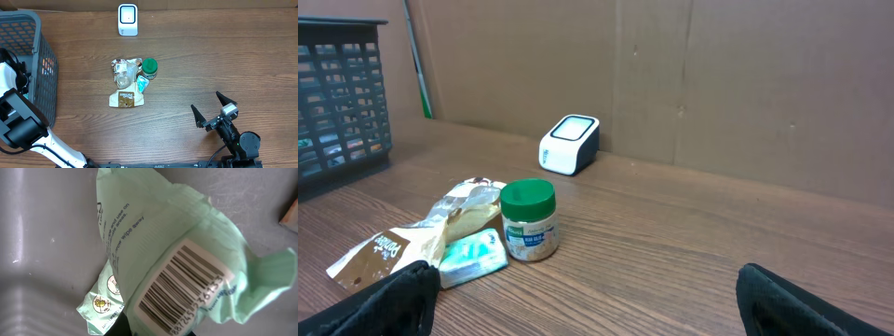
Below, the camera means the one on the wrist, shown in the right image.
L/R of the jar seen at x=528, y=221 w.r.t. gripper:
left
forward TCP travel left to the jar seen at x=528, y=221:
0.217 m
